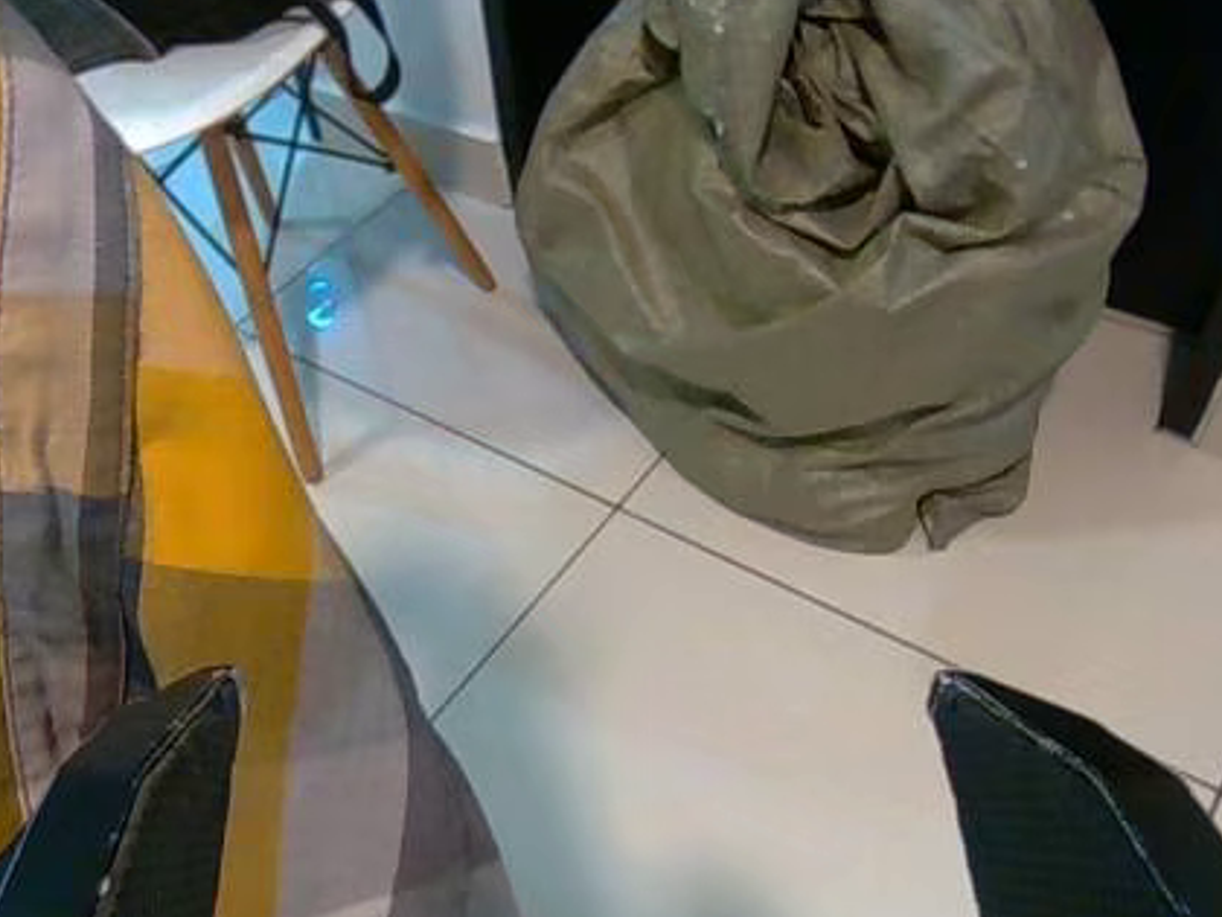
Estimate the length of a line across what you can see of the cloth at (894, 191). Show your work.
Actual size ≈ 50.7 cm
Opposite edges: (576, 59), (1108, 280)
Size in the image = √((1108 − 576)² + (280 − 59)²) = 576 px
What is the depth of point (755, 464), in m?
1.067
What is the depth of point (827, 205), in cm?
91.1
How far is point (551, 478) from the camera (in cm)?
122.0
